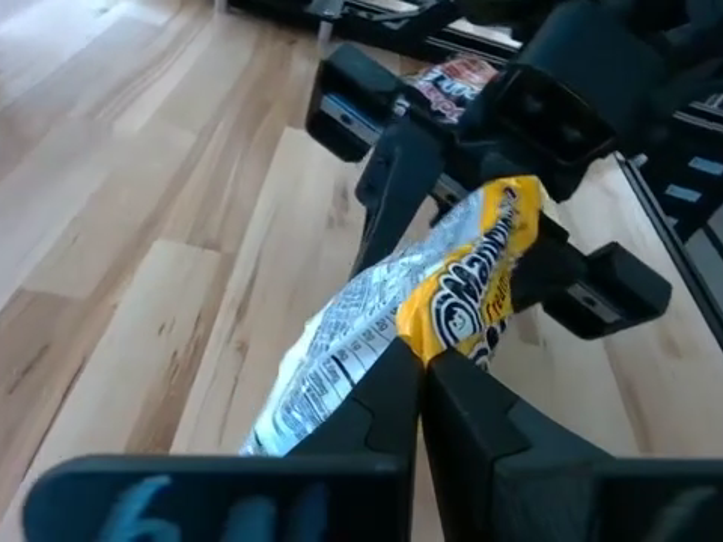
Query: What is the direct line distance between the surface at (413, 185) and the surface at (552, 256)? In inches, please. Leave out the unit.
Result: 2.5
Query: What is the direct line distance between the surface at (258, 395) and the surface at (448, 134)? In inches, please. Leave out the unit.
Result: 5.5
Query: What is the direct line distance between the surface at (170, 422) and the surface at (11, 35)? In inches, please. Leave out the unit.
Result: 13.5
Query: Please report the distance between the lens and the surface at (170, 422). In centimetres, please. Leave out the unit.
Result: 19.8
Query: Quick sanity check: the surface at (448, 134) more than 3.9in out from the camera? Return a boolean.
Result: True
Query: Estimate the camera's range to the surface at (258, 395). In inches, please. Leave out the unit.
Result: 8.5
